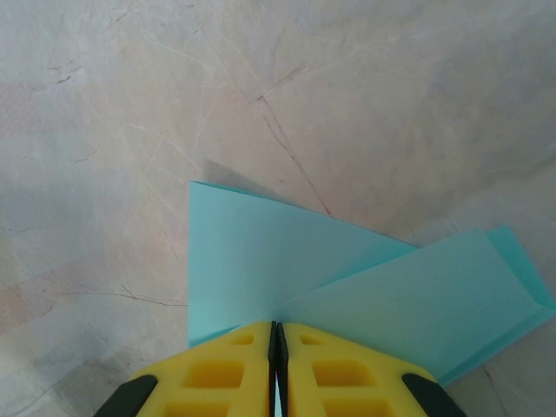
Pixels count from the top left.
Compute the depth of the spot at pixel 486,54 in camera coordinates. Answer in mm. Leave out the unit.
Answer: 54
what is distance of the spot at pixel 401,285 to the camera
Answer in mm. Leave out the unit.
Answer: 70
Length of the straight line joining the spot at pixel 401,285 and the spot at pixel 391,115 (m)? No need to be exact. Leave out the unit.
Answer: 0.03
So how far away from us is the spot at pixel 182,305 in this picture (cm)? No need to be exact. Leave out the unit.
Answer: 11
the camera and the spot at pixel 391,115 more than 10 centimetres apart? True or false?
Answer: false
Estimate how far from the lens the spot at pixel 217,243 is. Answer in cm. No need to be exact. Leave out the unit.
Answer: 9
